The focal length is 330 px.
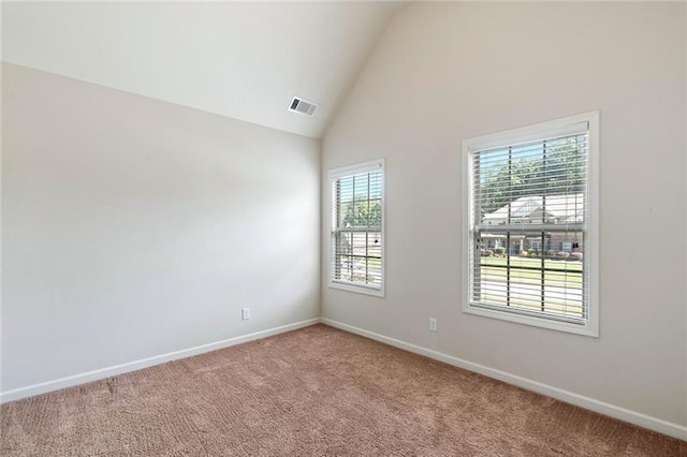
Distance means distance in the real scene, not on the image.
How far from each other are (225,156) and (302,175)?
1.02 metres

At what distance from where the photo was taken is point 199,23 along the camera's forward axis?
2740 mm

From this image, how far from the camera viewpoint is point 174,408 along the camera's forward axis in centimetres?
234

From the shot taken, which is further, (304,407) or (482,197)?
(482,197)

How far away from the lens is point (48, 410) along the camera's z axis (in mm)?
2318

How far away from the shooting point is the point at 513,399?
2455 millimetres

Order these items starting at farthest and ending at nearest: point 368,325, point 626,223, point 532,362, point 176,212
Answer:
1. point 368,325
2. point 176,212
3. point 532,362
4. point 626,223

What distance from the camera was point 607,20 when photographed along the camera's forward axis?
2.22m

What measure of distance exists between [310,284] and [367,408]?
217cm

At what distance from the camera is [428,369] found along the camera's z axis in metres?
2.97

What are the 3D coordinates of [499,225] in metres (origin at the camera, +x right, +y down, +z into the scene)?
(1.34, -0.02, 2.83)

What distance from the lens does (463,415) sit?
2.26m

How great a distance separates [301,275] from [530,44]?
3.31 metres

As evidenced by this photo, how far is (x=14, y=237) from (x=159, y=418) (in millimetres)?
1712

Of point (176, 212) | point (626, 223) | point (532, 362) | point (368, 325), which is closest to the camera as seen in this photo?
point (626, 223)

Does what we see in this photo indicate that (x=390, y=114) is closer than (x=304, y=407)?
No

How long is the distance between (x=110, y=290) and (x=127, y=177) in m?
0.99

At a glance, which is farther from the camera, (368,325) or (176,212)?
(368,325)

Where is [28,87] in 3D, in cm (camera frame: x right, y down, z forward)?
(-238, -106, 249)

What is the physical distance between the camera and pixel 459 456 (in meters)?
1.86

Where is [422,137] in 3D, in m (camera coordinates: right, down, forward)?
(0.79, -0.90, 3.29)

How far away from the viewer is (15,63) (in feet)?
7.98

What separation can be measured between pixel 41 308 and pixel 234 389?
5.30ft
